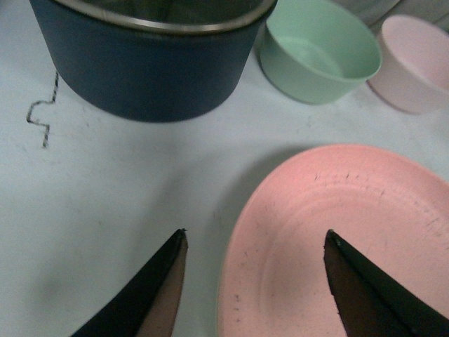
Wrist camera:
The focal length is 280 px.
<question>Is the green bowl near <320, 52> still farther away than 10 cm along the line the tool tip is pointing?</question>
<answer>Yes.</answer>
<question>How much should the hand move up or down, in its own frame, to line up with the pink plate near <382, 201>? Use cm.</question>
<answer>down by 6.2</answer>
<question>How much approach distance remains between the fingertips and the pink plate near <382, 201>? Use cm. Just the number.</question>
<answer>10.3</answer>
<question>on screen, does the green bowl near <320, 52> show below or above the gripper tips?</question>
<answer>Above.</answer>
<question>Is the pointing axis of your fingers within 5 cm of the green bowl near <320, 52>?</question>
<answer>No.</answer>
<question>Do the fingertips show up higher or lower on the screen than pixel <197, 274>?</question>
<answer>Higher.</answer>
